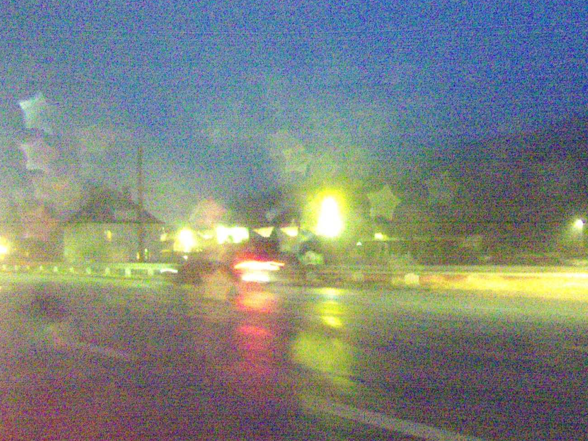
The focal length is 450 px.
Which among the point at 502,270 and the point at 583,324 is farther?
the point at 502,270

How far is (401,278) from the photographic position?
16285 millimetres

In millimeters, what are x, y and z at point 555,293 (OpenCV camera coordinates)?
(7316, 2010, 13529)

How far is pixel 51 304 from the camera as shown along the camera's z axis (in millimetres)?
11961

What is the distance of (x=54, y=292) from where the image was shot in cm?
1540

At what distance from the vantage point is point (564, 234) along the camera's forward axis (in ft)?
267

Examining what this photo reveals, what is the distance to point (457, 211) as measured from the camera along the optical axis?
179 ft

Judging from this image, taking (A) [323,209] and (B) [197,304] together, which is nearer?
(B) [197,304]

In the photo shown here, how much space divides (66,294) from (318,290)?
332 inches

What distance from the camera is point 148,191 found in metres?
38.1

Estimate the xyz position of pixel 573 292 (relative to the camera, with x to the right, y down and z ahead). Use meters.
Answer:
(7.70, 1.97, 13.42)

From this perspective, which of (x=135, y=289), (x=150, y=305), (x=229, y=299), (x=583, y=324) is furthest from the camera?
(x=135, y=289)

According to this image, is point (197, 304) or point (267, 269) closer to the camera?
point (197, 304)

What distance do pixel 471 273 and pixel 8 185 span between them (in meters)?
14.4

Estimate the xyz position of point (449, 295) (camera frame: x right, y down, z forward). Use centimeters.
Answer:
(432, 205, 1313)

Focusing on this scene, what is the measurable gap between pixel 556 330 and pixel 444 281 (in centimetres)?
783

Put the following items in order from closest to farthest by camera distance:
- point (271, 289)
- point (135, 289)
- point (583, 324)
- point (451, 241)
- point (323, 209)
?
1. point (583, 324)
2. point (271, 289)
3. point (135, 289)
4. point (451, 241)
5. point (323, 209)

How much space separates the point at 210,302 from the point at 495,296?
7735 millimetres

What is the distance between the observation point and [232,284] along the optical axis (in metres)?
15.3

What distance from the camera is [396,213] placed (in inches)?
2268

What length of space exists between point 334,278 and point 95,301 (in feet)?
38.6

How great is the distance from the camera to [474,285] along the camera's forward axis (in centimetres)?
1484

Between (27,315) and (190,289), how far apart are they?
22.2ft
